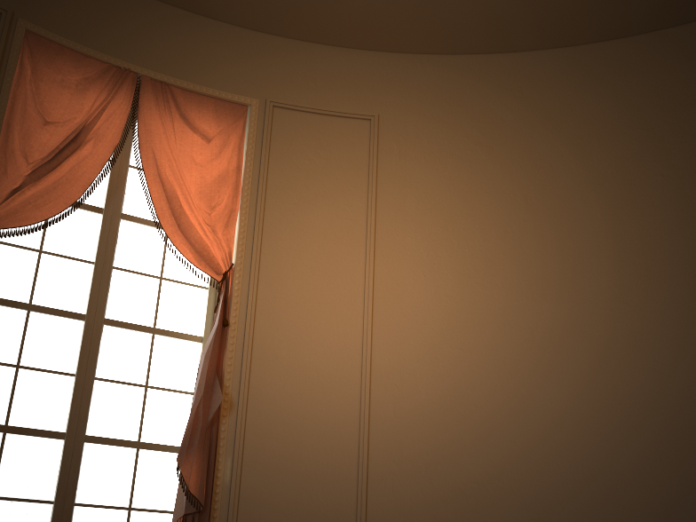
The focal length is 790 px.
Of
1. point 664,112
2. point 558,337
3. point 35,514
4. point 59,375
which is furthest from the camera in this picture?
point 664,112

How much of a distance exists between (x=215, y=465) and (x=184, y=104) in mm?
2072

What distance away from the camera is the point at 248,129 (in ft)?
15.5

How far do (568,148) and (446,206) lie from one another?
81cm

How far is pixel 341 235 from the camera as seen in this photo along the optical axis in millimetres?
4599

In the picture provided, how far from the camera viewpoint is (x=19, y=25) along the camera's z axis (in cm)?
418

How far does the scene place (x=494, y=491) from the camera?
4.06 meters

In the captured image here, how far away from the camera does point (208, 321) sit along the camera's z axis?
447 centimetres

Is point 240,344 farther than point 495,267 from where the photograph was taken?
No

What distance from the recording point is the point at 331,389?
425 cm

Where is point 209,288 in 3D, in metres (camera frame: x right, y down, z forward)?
(-0.80, 0.16, 4.54)

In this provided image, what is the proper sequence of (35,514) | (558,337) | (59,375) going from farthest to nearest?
(558,337) → (59,375) → (35,514)

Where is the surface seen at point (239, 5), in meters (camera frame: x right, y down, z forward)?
(-0.65, -1.53, 4.77)

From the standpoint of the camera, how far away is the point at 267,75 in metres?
4.89

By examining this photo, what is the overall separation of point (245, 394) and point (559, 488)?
5.55ft

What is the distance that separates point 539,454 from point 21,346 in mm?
2704

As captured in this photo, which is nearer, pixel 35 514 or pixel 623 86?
pixel 35 514

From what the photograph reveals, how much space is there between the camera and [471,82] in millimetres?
5029

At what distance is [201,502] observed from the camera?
3.80 metres

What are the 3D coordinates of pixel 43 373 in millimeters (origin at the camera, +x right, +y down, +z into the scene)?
(-1531, 566, 3946)

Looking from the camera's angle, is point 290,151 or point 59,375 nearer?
point 59,375

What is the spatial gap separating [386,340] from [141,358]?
1.34m

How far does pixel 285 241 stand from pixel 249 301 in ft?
1.43
